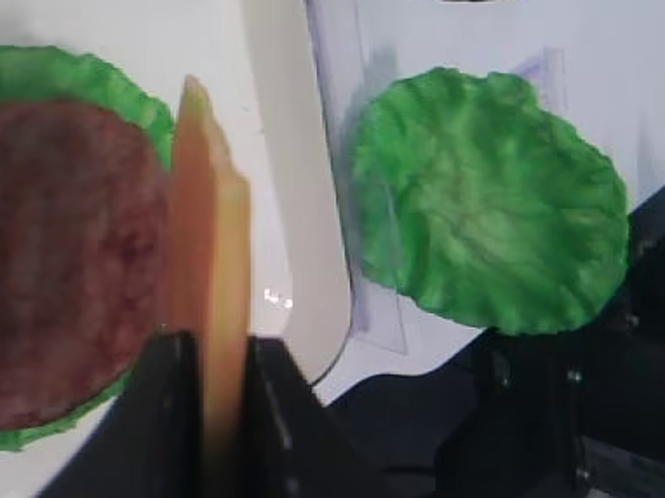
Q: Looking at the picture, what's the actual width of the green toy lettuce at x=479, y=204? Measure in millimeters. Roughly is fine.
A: Roughly 103 mm.
